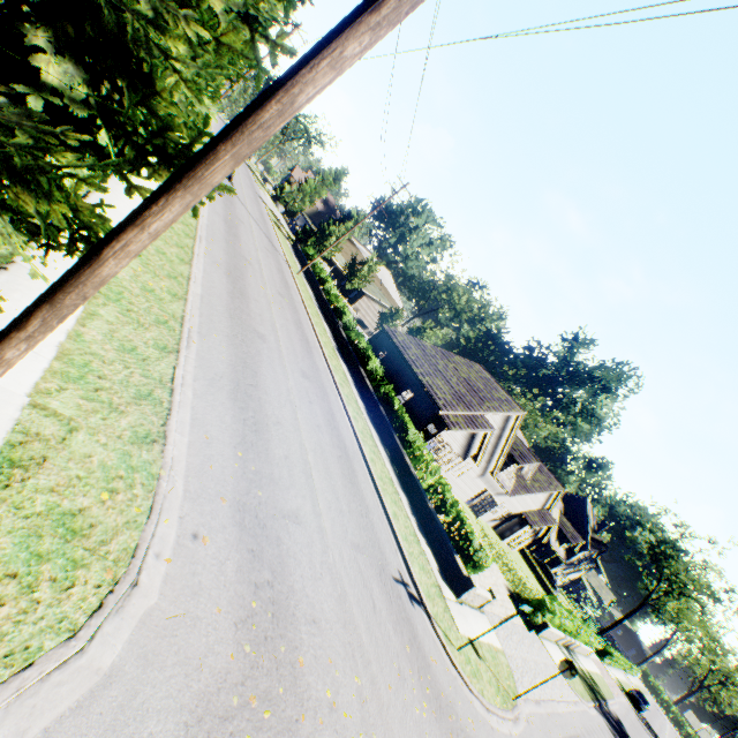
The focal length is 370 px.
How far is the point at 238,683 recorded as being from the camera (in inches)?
186

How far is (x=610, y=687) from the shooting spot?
35156 mm

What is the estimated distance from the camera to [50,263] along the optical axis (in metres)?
6.59

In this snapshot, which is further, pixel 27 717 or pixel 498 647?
pixel 498 647

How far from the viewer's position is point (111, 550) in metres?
4.35

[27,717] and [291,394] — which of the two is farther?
[291,394]

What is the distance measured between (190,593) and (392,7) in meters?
6.39

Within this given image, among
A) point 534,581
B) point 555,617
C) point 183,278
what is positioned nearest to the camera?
point 183,278

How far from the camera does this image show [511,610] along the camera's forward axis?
67.5 ft

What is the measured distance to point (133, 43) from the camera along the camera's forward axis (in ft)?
9.28

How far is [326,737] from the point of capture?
533 centimetres

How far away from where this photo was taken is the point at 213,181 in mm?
2465

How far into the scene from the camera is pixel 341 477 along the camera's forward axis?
11984mm

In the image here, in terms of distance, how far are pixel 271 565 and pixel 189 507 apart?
6.16 feet

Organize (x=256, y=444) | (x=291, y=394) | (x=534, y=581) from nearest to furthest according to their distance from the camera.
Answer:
(x=256, y=444), (x=291, y=394), (x=534, y=581)

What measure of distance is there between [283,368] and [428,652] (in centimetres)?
976

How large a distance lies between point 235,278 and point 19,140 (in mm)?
13573

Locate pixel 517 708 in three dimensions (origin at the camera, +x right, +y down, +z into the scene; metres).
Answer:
(4.78, 10.95, 11.90)

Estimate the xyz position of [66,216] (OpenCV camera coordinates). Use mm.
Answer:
(-3563, -1799, 4344)

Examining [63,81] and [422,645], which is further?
[422,645]

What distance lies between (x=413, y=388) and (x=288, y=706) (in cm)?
2058

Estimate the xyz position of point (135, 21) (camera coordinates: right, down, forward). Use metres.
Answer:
(-1.80, -2.68, 2.84)

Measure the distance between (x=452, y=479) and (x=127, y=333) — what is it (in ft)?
83.8
